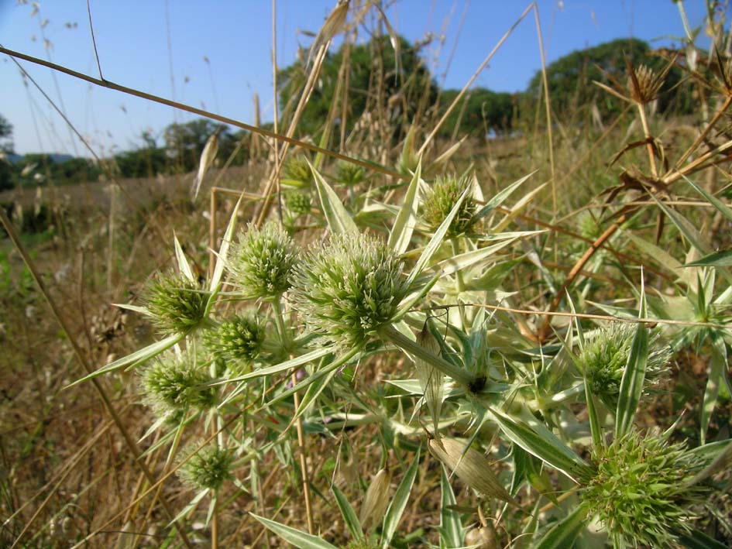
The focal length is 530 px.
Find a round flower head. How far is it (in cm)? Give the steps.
Position in the image: (645, 489)
Edges: (586, 506), (701, 468)
Apparent size = sqrt((701 - 586)**2 + (506 - 468)**2) = 121 px
Real size ~ 2.1 cm
Depth = focal length * real size / apparent size = 530 * 2.1 / 121 = 9.2 cm
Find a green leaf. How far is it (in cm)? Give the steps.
Position in the image: (634, 375)
Edges: (621, 435), (641, 285)
Apparent size = sqrt((641 - 621)**2 + (435 - 285)**2) = 151 px
Real size ~ 2.8 cm
Depth = focal length * real size / apparent size = 530 * 2.8 / 151 = 9.8 cm
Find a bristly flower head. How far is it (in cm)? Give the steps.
Position in the image: (348, 288)
Edges: (308, 327), (390, 248)
Apparent size = sqrt((390 - 308)**2 + (327 - 248)**2) = 114 px
Real size ~ 2.2 cm
Depth = focal length * real size / apparent size = 530 * 2.2 / 114 = 10.2 cm
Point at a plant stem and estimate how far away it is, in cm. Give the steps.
Position in the image: (426, 355)
Edges: (380, 329), (472, 382)
Apparent size = sqrt((472 - 380)**2 + (382 - 329)**2) = 106 px
Real size ~ 2.0 cm
Depth = focal length * real size / apparent size = 530 * 2.0 / 106 = 10.0 cm
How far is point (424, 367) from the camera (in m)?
0.10
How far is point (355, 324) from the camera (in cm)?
10.0
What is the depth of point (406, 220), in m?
0.11
